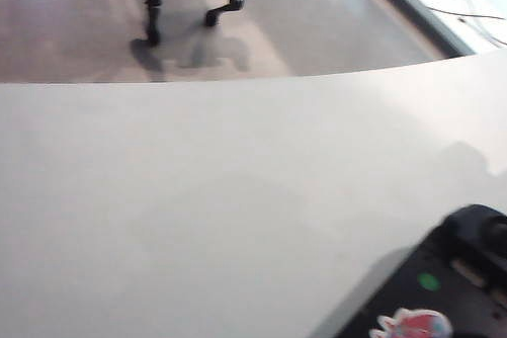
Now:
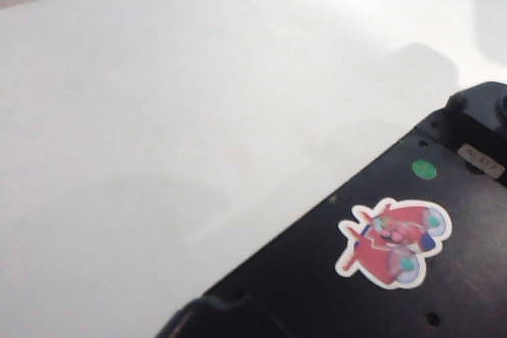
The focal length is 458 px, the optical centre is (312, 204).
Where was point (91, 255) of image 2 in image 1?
[252, 227]
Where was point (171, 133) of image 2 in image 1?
[309, 173]
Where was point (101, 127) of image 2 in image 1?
[271, 161]
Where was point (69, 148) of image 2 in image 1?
[252, 168]
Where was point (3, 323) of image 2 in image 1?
[204, 246]
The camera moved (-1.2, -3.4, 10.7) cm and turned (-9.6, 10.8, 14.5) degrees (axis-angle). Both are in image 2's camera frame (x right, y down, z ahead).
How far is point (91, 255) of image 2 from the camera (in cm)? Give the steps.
Match in image 1: (252, 227)
Lens distortion: small
Without the rotation = (252, 227) rotated by (9.6, -10.8, -14.5) degrees = (160, 176)
Shift in y = 176 - 255 = -79 px
Pixels from centre = 176 - 204 = -28 px
Depth = (focal length × move down - pixels from centre × move ahead) / shift = (458 × (-3.4) - (-28) × 10.7) / (-79) = (-1557.2 - (-299.6)) / (-79) = -1257.6 / (-79) = 15.9 cm
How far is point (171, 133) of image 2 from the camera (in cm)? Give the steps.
Match in image 1: (309, 173)
Lens distortion: small
Without the rotation = (309, 173) rotated by (9.6, -10.8, -14.5) degrees = (203, 106)
Shift in x = 203 - 171 = 32 px
Pixels from centre = 203 - 312 = -109 px
Depth = (focal length × move right - pixels from centre × move ahead) / shift = (458 × (-1.2) - (-109) × 10.7) / 32 = (-549.6 - (-1166.3)) / 32 = 616.7 / 32 = 19.3 cm
